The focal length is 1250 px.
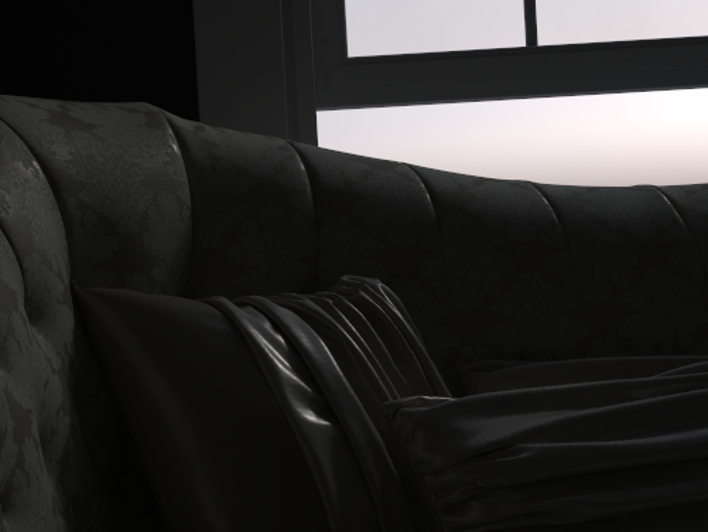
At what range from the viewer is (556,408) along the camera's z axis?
1619 millimetres

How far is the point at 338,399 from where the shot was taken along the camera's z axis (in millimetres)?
1601

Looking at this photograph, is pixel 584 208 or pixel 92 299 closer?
pixel 92 299

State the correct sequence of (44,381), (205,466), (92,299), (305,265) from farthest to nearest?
1. (305,265)
2. (92,299)
3. (205,466)
4. (44,381)

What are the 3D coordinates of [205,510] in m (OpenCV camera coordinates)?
(-0.18, 0.30, 1.50)

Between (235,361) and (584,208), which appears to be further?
(584,208)

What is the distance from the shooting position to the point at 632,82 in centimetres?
270

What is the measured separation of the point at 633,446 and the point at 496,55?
51.8 inches

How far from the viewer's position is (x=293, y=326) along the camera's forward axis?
1.68 metres

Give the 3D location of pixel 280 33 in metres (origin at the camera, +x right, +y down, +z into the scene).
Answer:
(-0.15, -0.47, 2.55)

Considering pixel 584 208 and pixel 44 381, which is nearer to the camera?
pixel 44 381

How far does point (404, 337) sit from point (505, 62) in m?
1.05

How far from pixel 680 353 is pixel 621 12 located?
3.19ft

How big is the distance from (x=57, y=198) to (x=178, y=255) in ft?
0.79

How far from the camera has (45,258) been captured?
5.04 feet

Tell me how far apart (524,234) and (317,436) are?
659mm

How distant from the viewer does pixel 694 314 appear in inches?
80.2

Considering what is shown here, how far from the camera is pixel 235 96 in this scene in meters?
2.54

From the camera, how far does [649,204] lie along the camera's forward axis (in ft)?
7.08

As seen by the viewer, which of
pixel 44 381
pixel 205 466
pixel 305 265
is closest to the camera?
pixel 44 381

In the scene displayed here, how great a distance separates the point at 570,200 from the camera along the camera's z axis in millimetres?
2146

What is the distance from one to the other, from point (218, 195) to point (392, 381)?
42cm

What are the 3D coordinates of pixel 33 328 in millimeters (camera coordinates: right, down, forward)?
(-390, 76, 1495)
